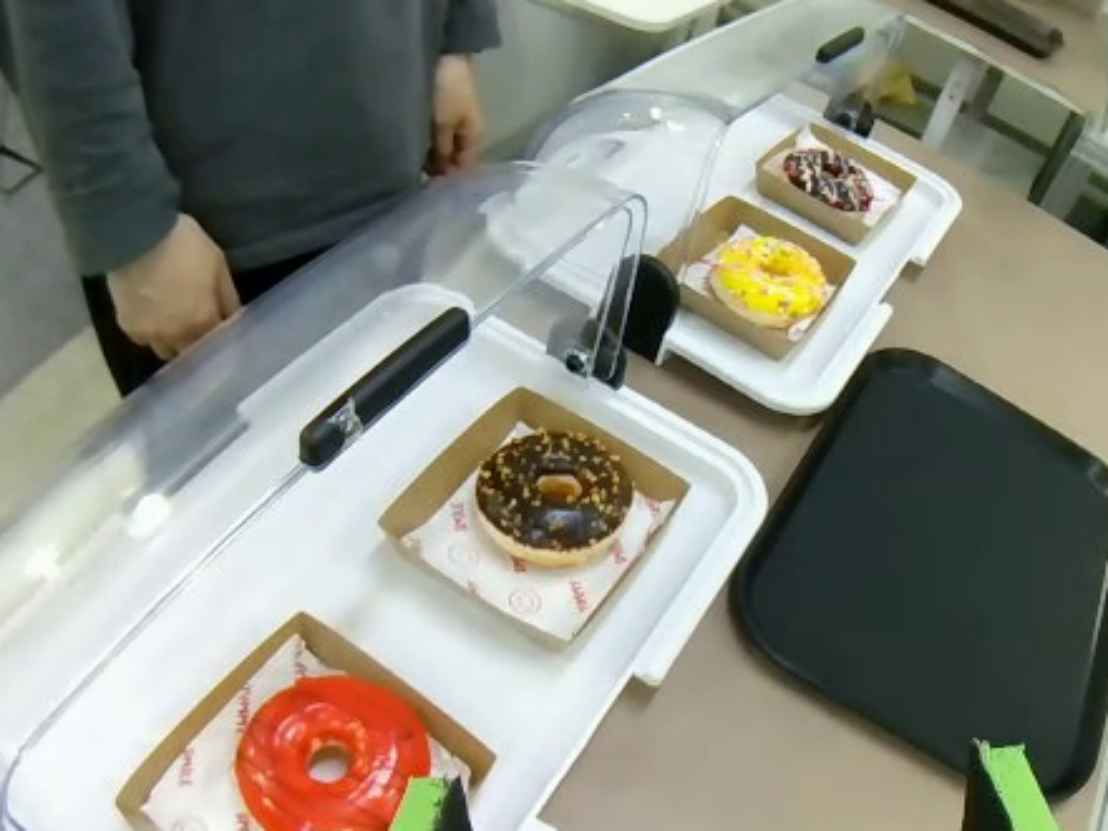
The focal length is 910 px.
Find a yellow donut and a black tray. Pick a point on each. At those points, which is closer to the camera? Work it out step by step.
Yellow donut: pixel (771, 283), depth ≈ 70.1 cm
Black tray: pixel (932, 572), depth ≈ 60.9 cm
Compare the depths: 60.9 < 70.1
Closer: black tray
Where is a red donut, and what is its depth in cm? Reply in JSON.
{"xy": [351, 716], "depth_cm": 41.1}
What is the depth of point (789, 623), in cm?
55.3
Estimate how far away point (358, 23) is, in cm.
59.1
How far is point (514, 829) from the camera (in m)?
0.42
